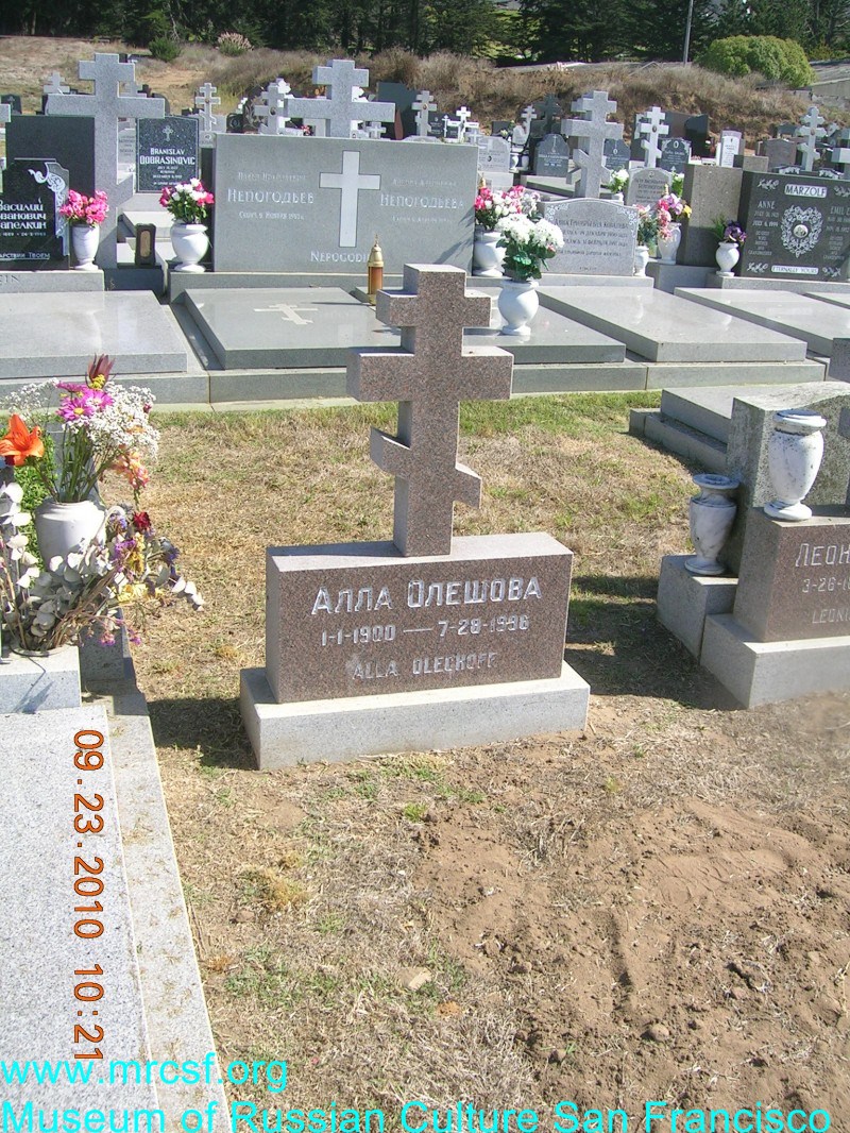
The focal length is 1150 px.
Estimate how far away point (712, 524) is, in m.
3.373
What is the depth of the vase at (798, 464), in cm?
307.2
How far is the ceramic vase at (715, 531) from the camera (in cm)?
344.2
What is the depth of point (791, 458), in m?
2.998
